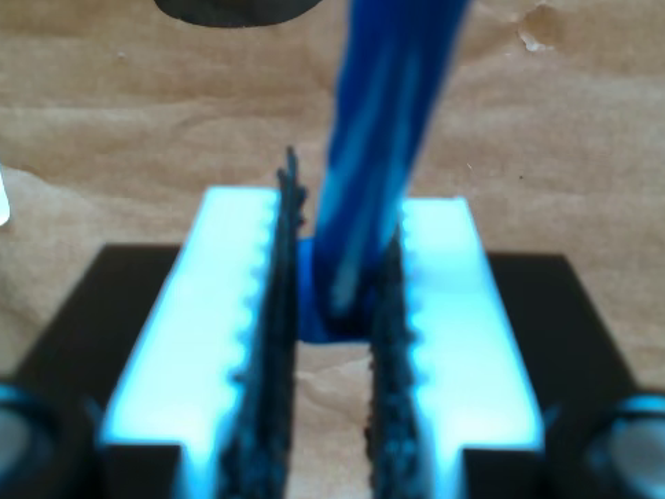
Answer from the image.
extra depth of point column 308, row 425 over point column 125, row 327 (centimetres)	28.3
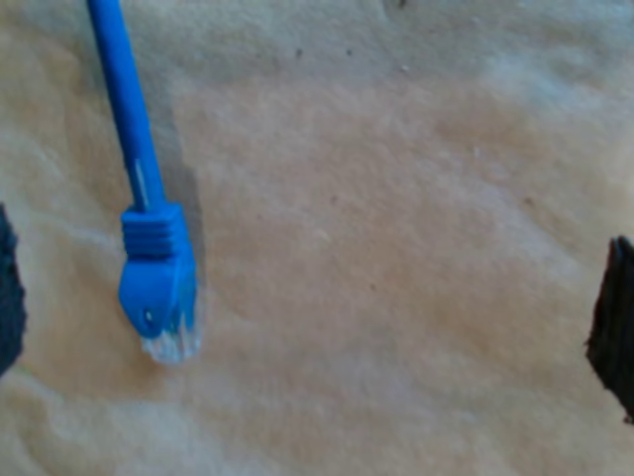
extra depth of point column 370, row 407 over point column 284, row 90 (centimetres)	2.3
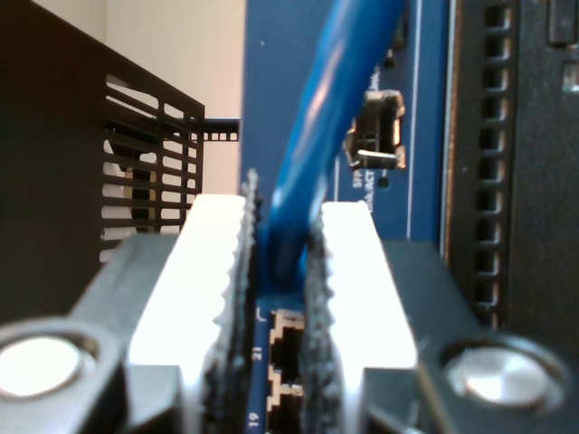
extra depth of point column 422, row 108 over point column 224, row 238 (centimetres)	2.4
